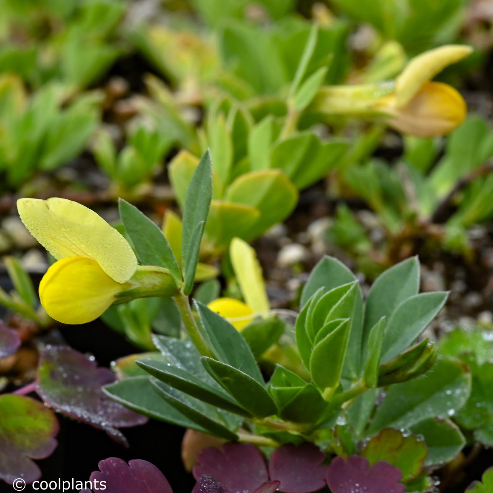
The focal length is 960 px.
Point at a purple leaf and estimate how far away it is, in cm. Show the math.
Location: (82, 391)
Opposite edges: (41, 357), (128, 427)
Apparent span = sqrt((128 - 41)^2 + (427 - 357)^2) = 112 px
True span ≈ 1.7 cm
Distance from the camera = focal length * true span / apparent span = 960 * 1.7 / 112 = 14.6 cm
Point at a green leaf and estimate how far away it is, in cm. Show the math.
Location: (195, 218)
Opposite edges: (184, 292), (206, 151)
Apparent span = sqrt((206 - 184)^2 + (292 - 151)^2) = 143 px
True span ≈ 1.8 cm
Distance from the camera = focal length * true span / apparent span = 960 * 1.8 / 143 = 12.1 cm
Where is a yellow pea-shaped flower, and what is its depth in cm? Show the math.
Location: (78, 259)
Opposite edges: (49, 198), (103, 312)
Apparent span = sqrt((103 - 49)^2 + (312 - 198)^2) = 126 px
True span ≈ 1.6 cm
Distance from the camera = focal length * true span / apparent span = 960 * 1.6 / 126 = 12.2 cm
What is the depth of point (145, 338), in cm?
15.3
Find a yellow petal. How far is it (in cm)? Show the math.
Location: (78, 234)
Opposite edges: (17, 202), (136, 266)
Apparent span = sqrt((136 - 17)^2 + (266 - 202)^2) = 135 px
True span ≈ 1.7 cm
Distance from the camera = focal length * true span / apparent span = 960 * 1.7 / 135 = 12.1 cm
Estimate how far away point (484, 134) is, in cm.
20.2
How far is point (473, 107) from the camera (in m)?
0.246
